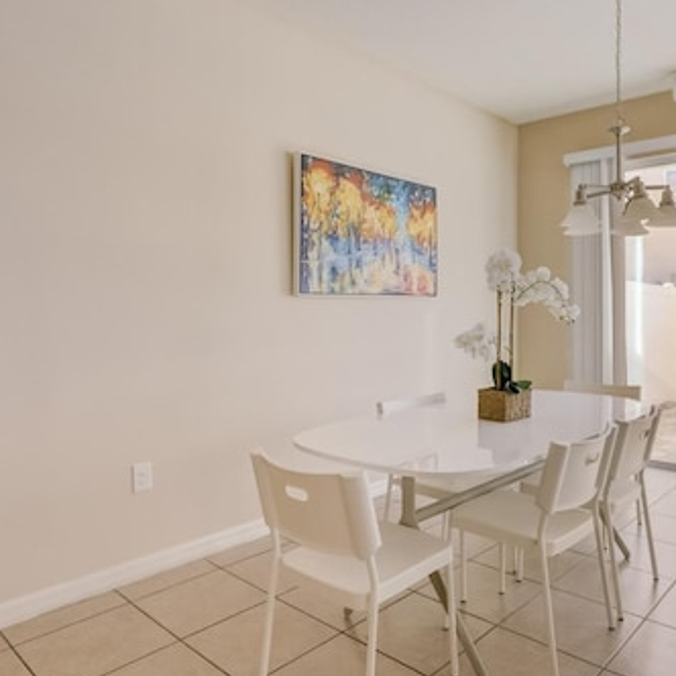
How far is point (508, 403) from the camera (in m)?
2.371
